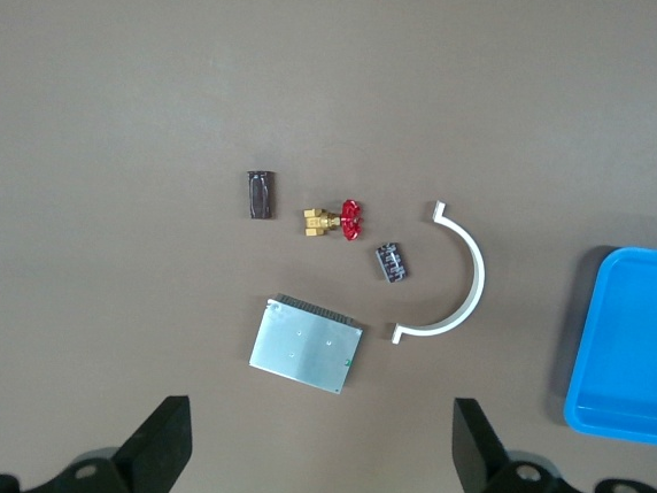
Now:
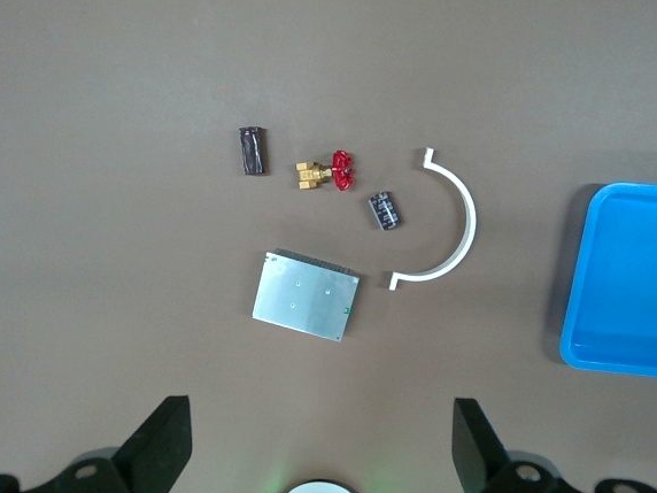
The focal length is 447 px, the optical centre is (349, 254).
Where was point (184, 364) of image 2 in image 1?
hidden
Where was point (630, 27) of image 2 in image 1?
[645, 94]
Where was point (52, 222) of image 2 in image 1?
[46, 254]
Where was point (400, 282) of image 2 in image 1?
[404, 335]
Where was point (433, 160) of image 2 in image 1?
[444, 214]
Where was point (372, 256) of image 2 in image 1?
[376, 307]
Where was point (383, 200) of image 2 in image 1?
[391, 252]
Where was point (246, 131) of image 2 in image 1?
[255, 175]
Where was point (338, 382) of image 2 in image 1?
[333, 434]
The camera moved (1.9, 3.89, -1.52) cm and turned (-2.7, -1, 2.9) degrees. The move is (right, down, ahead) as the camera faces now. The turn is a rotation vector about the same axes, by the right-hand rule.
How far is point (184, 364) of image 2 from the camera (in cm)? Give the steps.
Same point in image 1: hidden, so can't triangulate
Depth by eye ≈ 68.7 cm
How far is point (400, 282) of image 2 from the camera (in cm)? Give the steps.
Same point in image 1: (404, 335)
Lens distortion: small
Corrected for the turn = (404, 335) rotated by (2.7, 1, -2.9) degrees = (415, 311)
Parallax in y = 311 - 282 = 29 px
Pixels from centre = 311 - 254 = 57 px
Depth = (focal length × move down - pixels from centre × move ahead) / parallax = (447 × 3.89 - 57 × (-1.52)) / 29 = (1738.83 - (-86.64)) / 29 = 1825.47 / 29 = 62.9 cm
